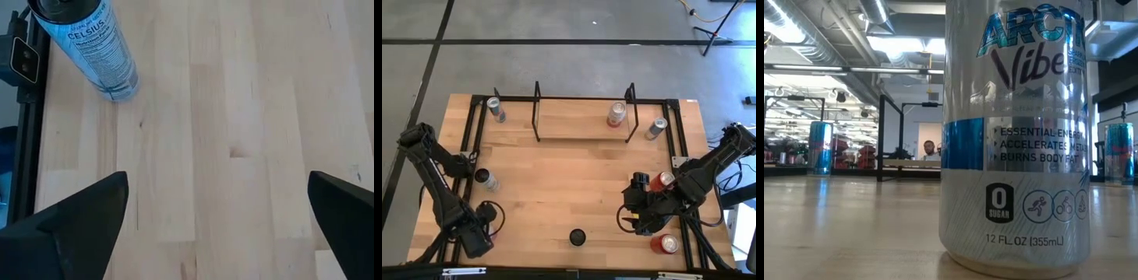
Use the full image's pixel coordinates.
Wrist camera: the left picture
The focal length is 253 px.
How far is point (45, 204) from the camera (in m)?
0.298
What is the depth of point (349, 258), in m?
0.083
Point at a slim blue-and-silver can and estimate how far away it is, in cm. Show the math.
Location: (91, 44)
Edge pixels: (69, 57), (115, 17)
Apparent size = √((115 - 69)² + (57 - 17)²) = 61 px
Real size ≈ 5.1 cm
Depth = focal length × real size / apparent size = 253 × 5.1 / 61 = 21.2 cm
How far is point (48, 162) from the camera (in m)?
0.308
